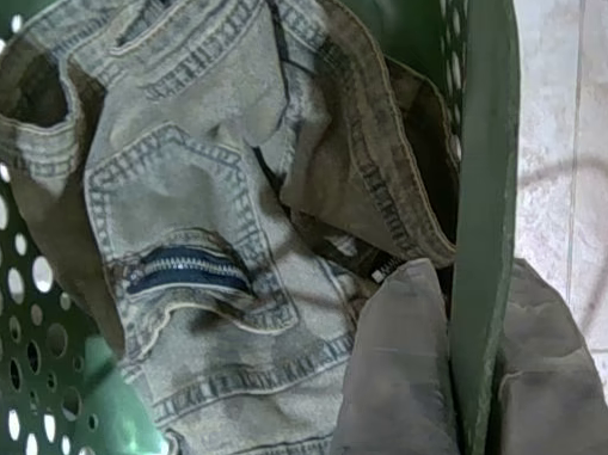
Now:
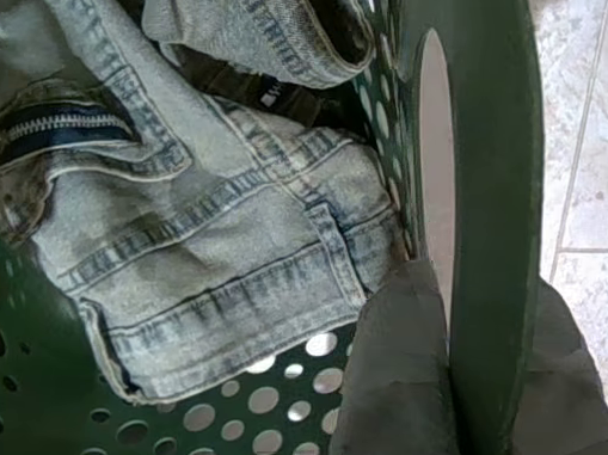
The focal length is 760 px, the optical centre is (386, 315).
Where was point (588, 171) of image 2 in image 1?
[579, 287]
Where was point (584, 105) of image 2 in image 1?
[569, 237]
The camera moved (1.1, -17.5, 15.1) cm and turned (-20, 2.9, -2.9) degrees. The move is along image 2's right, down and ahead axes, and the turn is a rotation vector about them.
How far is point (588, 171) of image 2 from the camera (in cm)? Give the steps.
Same point in image 1: (579, 287)
Lens distortion: small
Corrected for the turn = (579, 287) rotated by (20, -2.9, 2.9) degrees = (559, 18)
Disparity in y = 18 - 171 = -153 px
Pixels from centre = 18 - 315 = -297 px
Depth = (focal length × move down - pixels from centre × move ahead) / disparity = (760 × (-17.5) - (-297) × 15.1) / (-153) = (-13300 - (-4484.7)) / (-153) = -8815.3 / (-153) = 57.6 cm
